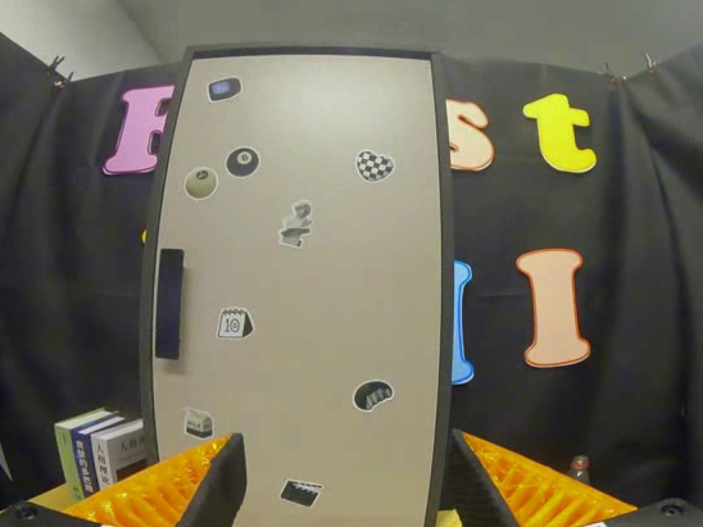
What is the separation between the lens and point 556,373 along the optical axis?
0.907 metres

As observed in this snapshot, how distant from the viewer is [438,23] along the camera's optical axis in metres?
2.484

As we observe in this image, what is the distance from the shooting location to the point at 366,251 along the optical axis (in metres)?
0.500

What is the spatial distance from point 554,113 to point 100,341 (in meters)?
1.421

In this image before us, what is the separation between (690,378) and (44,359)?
1.605m

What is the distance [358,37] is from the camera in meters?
2.725

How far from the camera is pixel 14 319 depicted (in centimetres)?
87.7

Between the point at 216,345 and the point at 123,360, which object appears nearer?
the point at 216,345

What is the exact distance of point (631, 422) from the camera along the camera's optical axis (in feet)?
2.606

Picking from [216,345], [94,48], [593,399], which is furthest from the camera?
[94,48]

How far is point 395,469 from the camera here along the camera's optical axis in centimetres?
44.1

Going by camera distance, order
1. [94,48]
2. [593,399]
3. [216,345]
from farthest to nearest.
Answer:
[94,48], [593,399], [216,345]

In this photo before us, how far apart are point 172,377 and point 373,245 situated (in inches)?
12.25

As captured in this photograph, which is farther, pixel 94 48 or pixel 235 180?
pixel 94 48

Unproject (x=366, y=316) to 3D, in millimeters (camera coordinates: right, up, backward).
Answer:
(17, -70, -487)

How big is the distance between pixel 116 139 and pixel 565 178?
125.3 cm

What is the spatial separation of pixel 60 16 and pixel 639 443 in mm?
3660

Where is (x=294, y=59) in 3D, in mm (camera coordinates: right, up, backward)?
(-84, 344, -547)

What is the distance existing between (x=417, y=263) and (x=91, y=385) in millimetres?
889

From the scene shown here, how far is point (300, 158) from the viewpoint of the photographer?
520 mm

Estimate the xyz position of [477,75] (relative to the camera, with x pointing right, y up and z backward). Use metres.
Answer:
(0.373, 0.646, -1.097)

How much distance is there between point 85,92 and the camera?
106.1 centimetres
